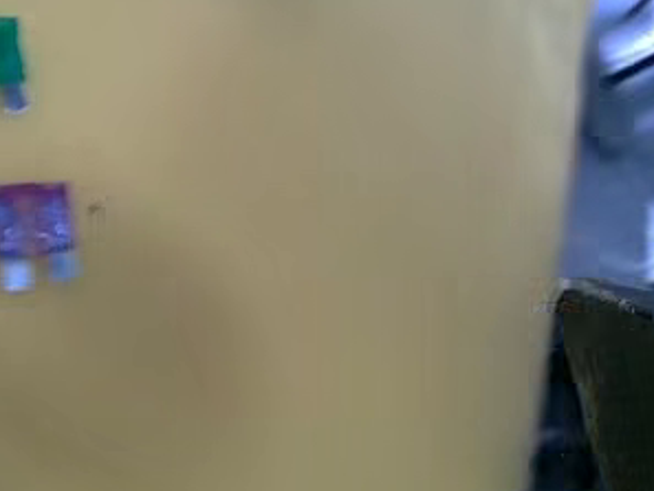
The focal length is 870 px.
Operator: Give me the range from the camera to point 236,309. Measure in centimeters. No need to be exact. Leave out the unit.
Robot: 18
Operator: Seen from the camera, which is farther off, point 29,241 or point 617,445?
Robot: point 29,241
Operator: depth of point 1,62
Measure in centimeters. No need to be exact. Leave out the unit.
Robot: 16
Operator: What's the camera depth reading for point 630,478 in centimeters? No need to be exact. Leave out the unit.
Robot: 9
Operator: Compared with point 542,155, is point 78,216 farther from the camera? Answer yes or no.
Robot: No
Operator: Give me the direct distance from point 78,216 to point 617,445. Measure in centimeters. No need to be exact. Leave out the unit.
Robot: 10
